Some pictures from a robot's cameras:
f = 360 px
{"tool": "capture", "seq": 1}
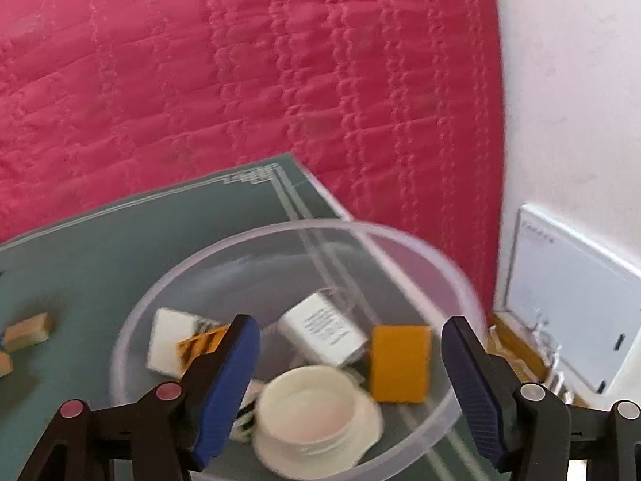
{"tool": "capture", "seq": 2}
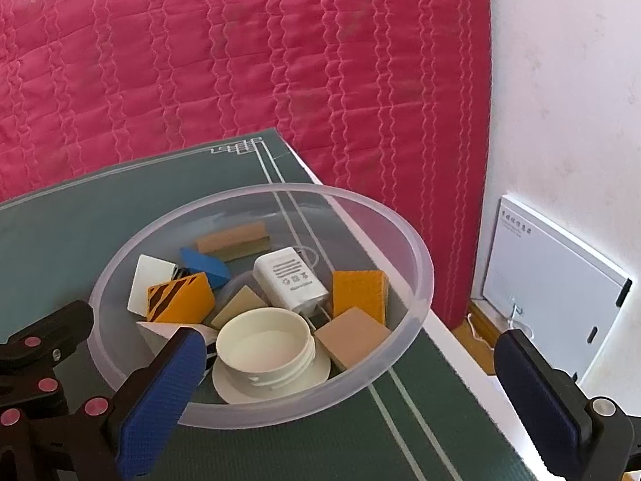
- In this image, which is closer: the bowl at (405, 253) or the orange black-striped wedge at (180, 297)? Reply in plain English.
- Between the bowl at (405, 253) and the orange black-striped wedge at (180, 297), the one that comes first in depth is the orange black-striped wedge.
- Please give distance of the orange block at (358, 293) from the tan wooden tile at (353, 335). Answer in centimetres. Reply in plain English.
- The direct distance between the orange block at (358, 293) and the tan wooden tile at (353, 335) works out to 3.0 centimetres.
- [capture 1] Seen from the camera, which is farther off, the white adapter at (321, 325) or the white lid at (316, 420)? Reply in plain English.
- Seen from the camera, of the white adapter at (321, 325) and the white lid at (316, 420) the further one is the white adapter.
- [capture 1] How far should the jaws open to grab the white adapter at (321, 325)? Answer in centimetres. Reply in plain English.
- The span of the white adapter at (321, 325) from edge to edge is 4.6 centimetres.
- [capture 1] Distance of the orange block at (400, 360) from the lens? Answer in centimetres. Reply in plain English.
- The distance between the lens and the orange block at (400, 360) is 18.2 centimetres.
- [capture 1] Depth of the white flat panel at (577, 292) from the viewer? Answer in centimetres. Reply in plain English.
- Measured from the camera, the white flat panel at (577, 292) is 66.8 centimetres away.
